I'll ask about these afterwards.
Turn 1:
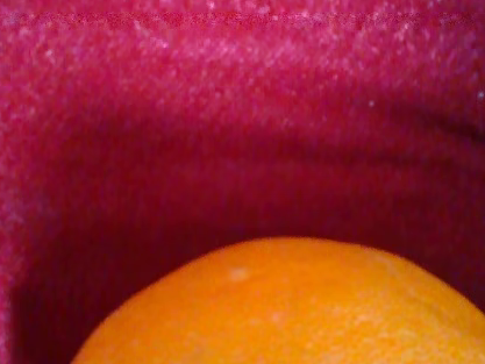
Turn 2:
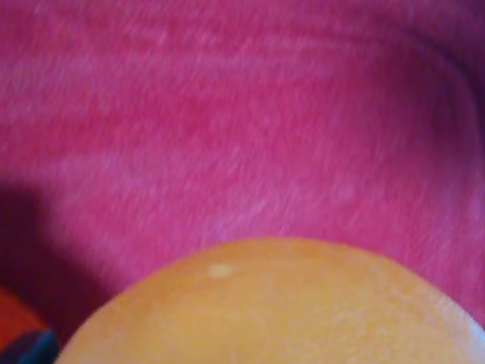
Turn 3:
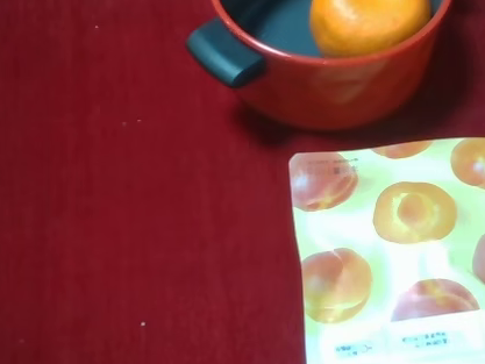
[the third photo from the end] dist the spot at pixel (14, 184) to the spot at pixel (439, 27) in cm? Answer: 7.6 centimeters
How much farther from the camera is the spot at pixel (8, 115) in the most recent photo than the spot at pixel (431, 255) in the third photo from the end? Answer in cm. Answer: 33.7 centimeters
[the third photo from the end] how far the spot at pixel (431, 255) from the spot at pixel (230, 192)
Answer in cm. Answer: 3.7 centimeters
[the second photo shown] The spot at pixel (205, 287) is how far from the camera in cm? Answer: 9.3 centimeters
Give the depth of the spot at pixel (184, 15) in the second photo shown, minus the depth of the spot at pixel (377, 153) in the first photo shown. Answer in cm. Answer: 14.1 centimeters
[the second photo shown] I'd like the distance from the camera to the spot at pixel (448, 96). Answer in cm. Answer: 26.1 centimeters
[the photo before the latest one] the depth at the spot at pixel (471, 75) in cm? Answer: 25.8 centimeters
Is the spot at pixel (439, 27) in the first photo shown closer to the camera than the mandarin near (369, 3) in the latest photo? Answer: yes
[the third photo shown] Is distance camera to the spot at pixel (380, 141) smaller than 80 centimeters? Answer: yes
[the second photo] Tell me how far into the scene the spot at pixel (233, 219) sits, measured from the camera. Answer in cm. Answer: 28.0 centimeters
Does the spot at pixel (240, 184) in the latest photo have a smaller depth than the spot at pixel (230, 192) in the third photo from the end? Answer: no
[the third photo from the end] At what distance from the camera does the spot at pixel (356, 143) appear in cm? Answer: 11.9 centimeters
